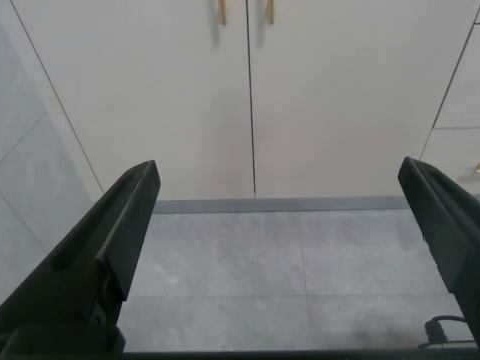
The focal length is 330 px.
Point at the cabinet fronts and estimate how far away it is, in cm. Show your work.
Position in the image: (337, 90)
Endpoints: (253, 98), (442, 98)
Apparent size = 442 − 253 = 189 px
Real size ≈ 41.6 cm
Depth = focal length × real size ÷ apparent size = 330 × 41.6 ÷ 189 = 72.6 cm
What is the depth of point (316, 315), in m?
0.821
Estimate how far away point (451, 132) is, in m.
0.784
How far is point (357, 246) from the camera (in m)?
0.950
